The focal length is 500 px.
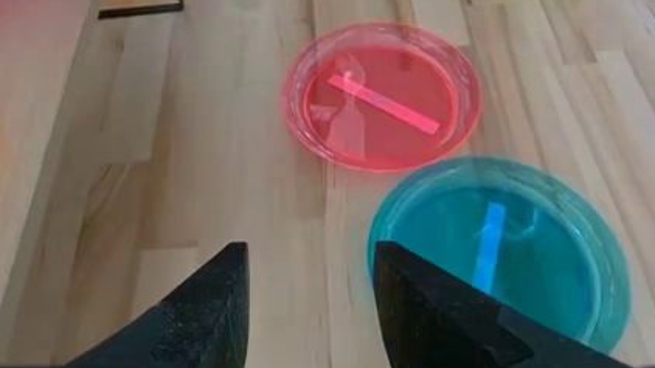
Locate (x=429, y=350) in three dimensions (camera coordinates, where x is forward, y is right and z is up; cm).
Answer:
(8.1, 1.5, -2.6)

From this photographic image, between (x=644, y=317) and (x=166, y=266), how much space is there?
31.2 cm

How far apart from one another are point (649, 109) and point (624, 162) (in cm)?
5.9

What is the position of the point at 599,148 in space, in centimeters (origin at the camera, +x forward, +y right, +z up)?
(40.0, 20.3, 2.7)

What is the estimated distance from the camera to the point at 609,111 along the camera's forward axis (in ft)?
1.37

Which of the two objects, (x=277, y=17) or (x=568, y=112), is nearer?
(x=568, y=112)

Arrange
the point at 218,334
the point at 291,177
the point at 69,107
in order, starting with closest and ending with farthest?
the point at 218,334 → the point at 69,107 → the point at 291,177

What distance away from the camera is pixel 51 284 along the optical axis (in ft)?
1.12

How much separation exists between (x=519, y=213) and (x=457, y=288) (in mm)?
307

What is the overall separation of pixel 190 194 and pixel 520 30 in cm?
32.7

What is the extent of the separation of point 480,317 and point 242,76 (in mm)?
401

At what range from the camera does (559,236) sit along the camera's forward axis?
359mm

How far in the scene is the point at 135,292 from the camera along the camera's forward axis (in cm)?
34.1

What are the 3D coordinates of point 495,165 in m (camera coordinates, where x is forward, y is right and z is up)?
(0.388, 0.123, 0.014)

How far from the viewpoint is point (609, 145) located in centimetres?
40.2

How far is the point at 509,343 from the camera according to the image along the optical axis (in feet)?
0.22

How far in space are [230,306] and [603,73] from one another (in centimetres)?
45.0

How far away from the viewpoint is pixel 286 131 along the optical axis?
41.2 cm

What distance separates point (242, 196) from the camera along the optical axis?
38.1cm

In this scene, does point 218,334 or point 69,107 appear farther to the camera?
point 69,107

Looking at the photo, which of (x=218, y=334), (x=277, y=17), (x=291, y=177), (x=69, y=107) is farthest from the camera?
(x=277, y=17)

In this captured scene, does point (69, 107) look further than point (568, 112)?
No

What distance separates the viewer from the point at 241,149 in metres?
0.40
